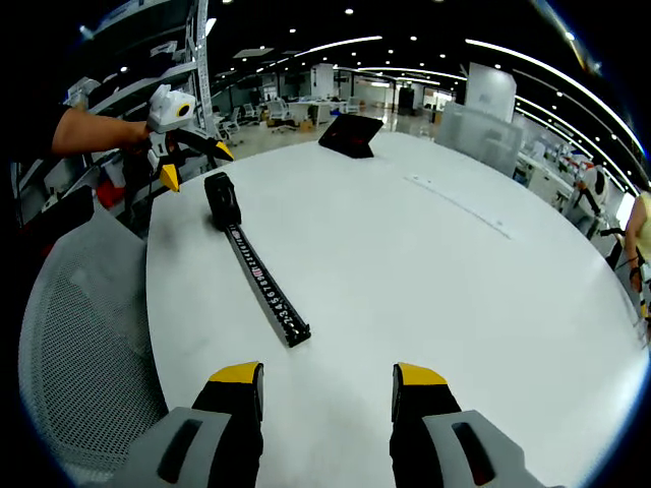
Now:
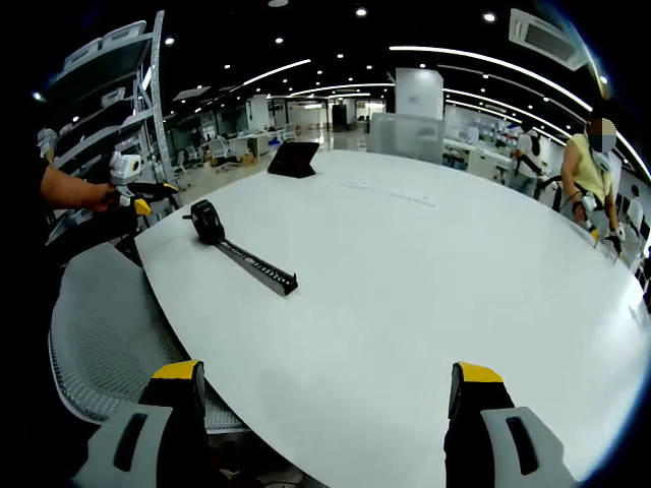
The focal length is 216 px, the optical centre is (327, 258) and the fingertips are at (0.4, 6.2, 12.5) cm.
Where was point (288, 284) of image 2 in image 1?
[297, 333]
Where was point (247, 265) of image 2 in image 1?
[252, 279]
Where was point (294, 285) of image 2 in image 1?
[305, 336]
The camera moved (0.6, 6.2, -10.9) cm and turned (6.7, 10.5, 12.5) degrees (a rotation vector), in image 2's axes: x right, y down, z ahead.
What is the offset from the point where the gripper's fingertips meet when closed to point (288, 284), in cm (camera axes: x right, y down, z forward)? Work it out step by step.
Same point in image 1: (297, 333)
Lens distortion: small
Corrected for the turn = (297, 333) rotated by (-6.7, -10.5, -12.5) degrees = (275, 376)
Disparity in y = 376 − 284 = 92 px
Pixels from centre = 376 − 258 = 118 px
Depth = (focal length × move down − pixels from centre × move ahead) ÷ disparity = (216 × 6.2 − 118 × (-10.9)) ÷ 92 = (1339.2 − (-1286.2)) ÷ 92 = 2625.4 ÷ 92 = 28.5 cm
Right of the camera = (x − centre x) × depth ÷ focal length = (288 − 327) × 28.5 ÷ 216 = -5.1 cm
Down from the camera = (y − centre y) × depth ÷ focal length = (284 − 258) × 28.5 ÷ 216 = 3.4 cm
From the fingertips = (right, down, depth) − fingertips = (-5.1, 3.4, 28.5) − (0.4, 6.2, 12.5) = (-5.5, -2.8, 16.0) cm
Would the fingertips close on that exact spot? no
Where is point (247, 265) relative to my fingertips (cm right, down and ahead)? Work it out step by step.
Same point in image 1: (252, 279)
Lens distortion: small
Corrected for the turn = (252, 279) rotated by (-6.7, -10.5, -12.5) degrees = (212, 330)
Disparity in y = 330 − 265 = 65 px
Pixels from centre = 330 − 258 = 72 px
Depth = (focal length × move down − pixels from centre × move ahead) ÷ disparity = (216 × 6.2 − 72 × (-10.9)) ÷ 65 = (1339.2 − (-784.8)) ÷ 65 = 2124 ÷ 65 = 32.7 cm
Right of the camera ≈ -12.7 cm
Down from the camera ≈ 1.2 cm
From the fingertips = (right, down, depth) − fingertips = (-12.7, 1.2, 32.7) − (0.4, 6.2, 12.5) = (-13.1, -5.0, 20.2) cm
Would the fingertips close on that exact spot? no
